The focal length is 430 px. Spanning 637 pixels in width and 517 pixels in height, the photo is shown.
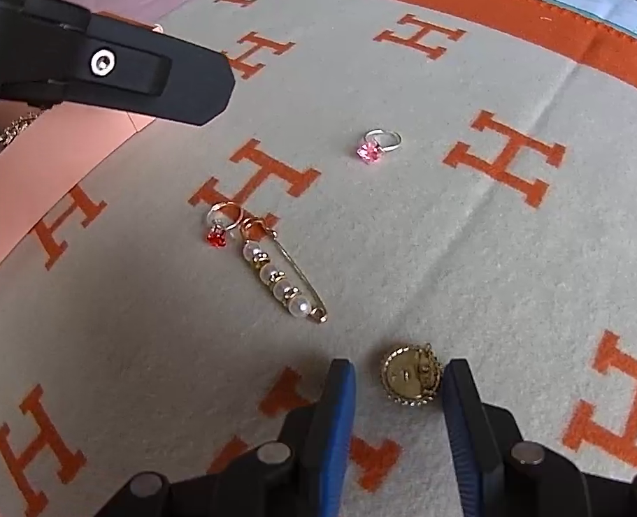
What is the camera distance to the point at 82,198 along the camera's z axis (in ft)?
0.67

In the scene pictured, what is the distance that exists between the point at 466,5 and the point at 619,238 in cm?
21.0

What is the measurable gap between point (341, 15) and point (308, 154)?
0.14 meters

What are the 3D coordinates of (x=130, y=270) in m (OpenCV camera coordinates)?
(-0.081, 0.005, 0.171)

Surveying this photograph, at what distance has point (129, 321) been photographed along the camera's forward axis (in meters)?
0.16

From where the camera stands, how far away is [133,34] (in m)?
0.08

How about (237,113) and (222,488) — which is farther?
(237,113)

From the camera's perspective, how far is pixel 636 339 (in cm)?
11.7

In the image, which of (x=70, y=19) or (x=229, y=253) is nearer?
(x=70, y=19)

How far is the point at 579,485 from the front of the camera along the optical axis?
2.31 inches

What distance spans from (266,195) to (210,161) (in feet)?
0.14

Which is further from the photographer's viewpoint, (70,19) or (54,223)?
(54,223)

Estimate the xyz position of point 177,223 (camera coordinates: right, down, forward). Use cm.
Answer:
(-6.1, -1.5, 17.9)

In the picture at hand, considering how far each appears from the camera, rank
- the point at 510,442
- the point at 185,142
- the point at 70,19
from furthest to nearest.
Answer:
the point at 185,142 > the point at 510,442 > the point at 70,19

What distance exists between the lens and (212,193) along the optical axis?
0.605 feet

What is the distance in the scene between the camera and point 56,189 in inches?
7.99

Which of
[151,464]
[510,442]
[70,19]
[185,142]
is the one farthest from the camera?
[185,142]

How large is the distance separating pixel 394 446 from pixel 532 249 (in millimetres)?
87

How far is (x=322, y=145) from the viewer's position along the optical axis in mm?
189

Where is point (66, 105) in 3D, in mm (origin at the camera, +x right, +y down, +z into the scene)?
(-132, -76, 181)

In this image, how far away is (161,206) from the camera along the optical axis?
0.19 m

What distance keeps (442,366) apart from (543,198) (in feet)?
0.27

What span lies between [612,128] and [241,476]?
21.8cm
